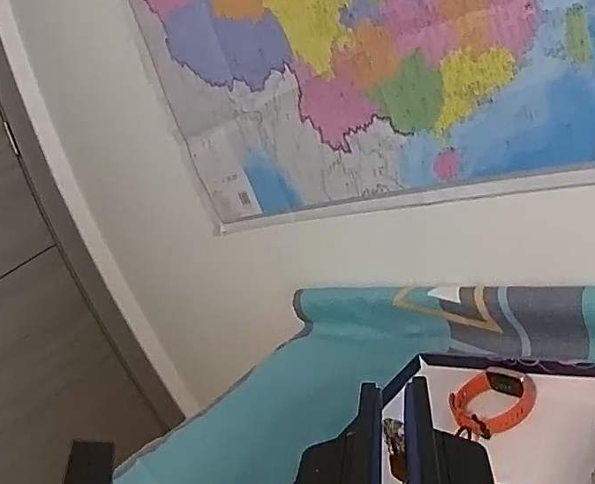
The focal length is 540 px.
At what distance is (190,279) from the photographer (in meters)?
1.142

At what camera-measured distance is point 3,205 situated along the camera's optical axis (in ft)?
4.486

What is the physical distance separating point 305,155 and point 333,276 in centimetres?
17.7

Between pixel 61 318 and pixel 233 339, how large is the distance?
2.093ft

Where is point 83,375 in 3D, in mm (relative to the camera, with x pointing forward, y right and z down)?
(1470, -638, 378)

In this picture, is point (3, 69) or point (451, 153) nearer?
point (451, 153)

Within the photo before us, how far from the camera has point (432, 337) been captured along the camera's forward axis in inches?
22.90

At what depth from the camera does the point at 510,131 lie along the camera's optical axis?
42.9 cm

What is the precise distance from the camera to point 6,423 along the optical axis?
1.330 m

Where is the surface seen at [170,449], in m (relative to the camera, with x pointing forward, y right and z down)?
(0.589, -0.154, 0.238)

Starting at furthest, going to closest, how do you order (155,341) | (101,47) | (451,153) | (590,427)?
(155,341) → (101,47) → (451,153) → (590,427)

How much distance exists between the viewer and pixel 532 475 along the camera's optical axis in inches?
12.64

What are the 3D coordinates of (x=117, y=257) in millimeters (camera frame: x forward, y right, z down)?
(1501, -519, 40)

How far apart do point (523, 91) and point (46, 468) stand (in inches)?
61.65

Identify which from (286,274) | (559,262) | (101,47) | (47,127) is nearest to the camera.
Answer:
(559,262)

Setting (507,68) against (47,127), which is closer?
(507,68)

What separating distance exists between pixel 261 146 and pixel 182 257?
1.560 feet

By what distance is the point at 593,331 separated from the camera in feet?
1.381

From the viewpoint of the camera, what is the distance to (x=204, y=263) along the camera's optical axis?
1045 mm

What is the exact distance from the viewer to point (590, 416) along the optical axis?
34.1 cm

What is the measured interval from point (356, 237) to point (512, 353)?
24.0cm

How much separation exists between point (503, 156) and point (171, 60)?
551 mm
